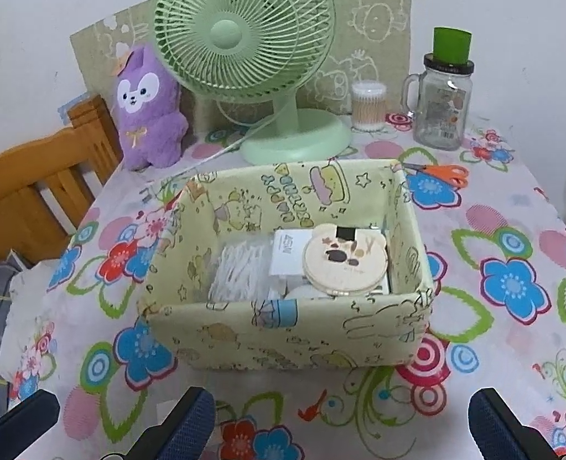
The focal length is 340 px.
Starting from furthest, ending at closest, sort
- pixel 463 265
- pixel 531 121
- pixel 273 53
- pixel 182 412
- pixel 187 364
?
pixel 531 121
pixel 273 53
pixel 463 265
pixel 187 364
pixel 182 412

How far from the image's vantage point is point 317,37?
326 millimetres

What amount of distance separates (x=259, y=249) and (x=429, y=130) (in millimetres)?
311

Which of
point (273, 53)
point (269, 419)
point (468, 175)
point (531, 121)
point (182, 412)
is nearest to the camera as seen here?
point (182, 412)

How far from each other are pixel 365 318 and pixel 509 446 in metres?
0.13

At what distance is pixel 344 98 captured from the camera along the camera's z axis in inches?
22.76

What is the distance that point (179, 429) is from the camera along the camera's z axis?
0.08 metres

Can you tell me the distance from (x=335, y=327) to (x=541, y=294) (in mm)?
233

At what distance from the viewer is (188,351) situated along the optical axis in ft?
0.80

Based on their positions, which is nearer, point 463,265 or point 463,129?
point 463,265

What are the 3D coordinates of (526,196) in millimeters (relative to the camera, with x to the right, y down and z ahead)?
(320, -61, 373)

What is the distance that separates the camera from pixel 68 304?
0.37 m

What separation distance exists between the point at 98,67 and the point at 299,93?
39.1cm

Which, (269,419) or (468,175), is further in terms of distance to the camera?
(468,175)

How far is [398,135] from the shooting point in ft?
1.68

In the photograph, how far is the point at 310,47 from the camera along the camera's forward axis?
1.098 ft

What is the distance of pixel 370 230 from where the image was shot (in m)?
0.31

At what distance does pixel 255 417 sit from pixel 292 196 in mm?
197

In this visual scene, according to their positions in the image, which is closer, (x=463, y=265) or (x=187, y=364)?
(x=187, y=364)

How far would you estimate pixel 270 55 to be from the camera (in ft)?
1.09

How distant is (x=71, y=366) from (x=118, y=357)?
0.07 m

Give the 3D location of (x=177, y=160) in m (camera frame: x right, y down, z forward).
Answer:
(-0.182, -0.123, 0.561)

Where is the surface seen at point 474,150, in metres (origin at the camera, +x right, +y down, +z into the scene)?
(0.288, -0.136, 0.462)
